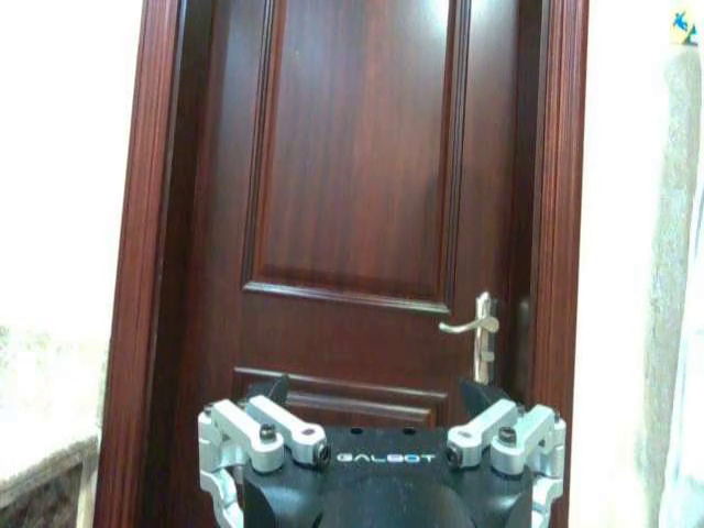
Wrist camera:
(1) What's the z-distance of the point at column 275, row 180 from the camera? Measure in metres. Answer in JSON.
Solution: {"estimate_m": 0.766}
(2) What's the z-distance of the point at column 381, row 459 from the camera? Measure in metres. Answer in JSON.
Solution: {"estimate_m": 0.131}
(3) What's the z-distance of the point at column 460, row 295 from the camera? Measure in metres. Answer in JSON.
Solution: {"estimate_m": 0.743}
